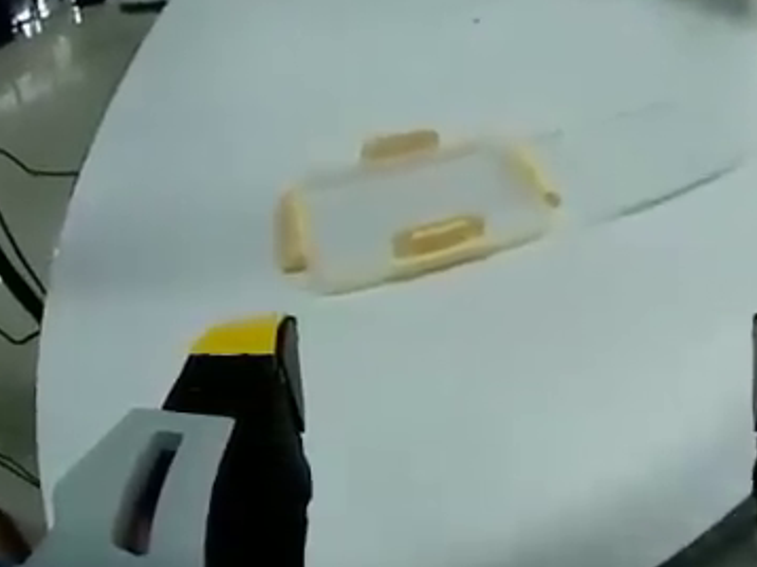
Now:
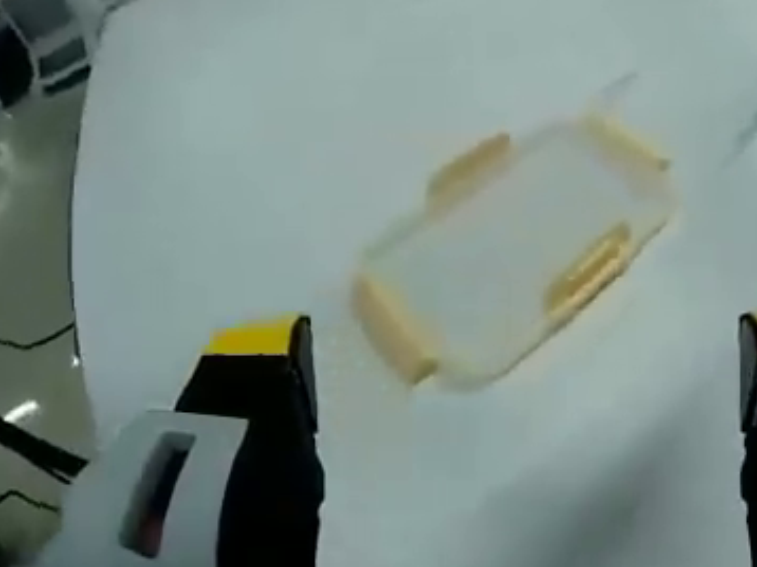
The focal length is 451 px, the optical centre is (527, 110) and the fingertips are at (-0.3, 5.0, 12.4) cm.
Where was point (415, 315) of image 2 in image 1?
[312, 234]
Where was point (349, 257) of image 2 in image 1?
[290, 181]
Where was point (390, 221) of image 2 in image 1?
[330, 167]
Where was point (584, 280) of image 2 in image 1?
[433, 246]
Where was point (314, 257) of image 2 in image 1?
[268, 176]
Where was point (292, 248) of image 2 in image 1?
[257, 166]
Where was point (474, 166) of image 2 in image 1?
[407, 149]
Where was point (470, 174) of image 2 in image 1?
[402, 155]
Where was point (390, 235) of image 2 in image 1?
[325, 177]
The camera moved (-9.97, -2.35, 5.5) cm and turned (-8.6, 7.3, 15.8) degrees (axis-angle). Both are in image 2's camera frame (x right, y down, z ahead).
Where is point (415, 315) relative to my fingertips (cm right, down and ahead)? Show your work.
Same point in image 1: (312, 234)
Lens distortion: too large to triangulate
Depth ≈ 21.7 cm
Right of the camera ≈ -6.0 cm
Down from the camera ≈ 10.9 cm
From the fingertips = (right, down, depth) − fingertips = (-6.0, 10.9, 21.7) − (-0.3, 5.0, 12.4) = (-5.7, 5.9, 9.3) cm
Between the fingers? no
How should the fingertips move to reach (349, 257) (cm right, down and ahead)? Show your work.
Same point in image 1: (290, 181)
Lens distortion: too large to triangulate
Depth ≈ 24.4 cm
Right of the camera ≈ -10.6 cm
Down from the camera ≈ 8.8 cm
From the fingertips = (right, down, depth) − fingertips = (-10.6, 8.8, 24.4) − (-0.3, 5.0, 12.4) = (-10.3, 3.8, 12.0) cm
Between the fingers? no
